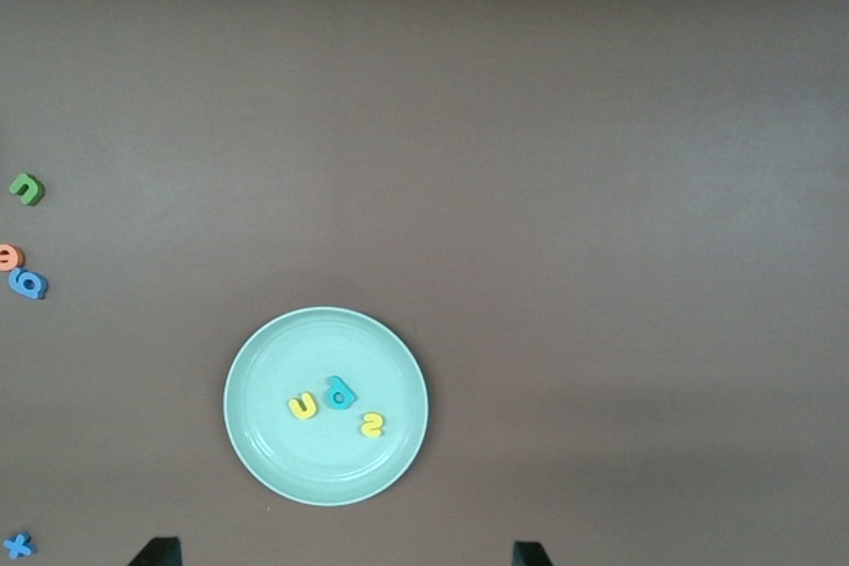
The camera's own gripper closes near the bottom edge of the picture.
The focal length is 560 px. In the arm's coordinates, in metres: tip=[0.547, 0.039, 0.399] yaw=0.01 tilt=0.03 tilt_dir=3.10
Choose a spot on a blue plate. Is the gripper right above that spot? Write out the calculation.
Blue plate: at (322, 459)
Going straight down, the gripper lands at: (385, 364)
Gap right in the picture ≈ -0.066 m
Gap up in the picture ≈ -0.097 m
Picture right, in the arm's axes = (cos(yaw), sin(yaw)) = (cos(0.01), sin(0.01)) = (1.000, 0.010)
Picture up, in the arm's axes = (-sin(yaw), cos(yaw)) = (-0.010, 1.000)
Move = gap right · picture right + gap up · picture up = -0.066 · (1.000, 0.010) + (-0.097) · (-0.010, 1.000) = (-0.065, -0.098) m
Goal = tip + move = (0.547, 0.039) + (-0.065, -0.098) = (0.482, -0.059) m
Distance to move = √((-0.065)² + (-0.098)²) = 0.118 m
Lined up (within 0.02 m)? 0.118 ≥ 0.02, so no
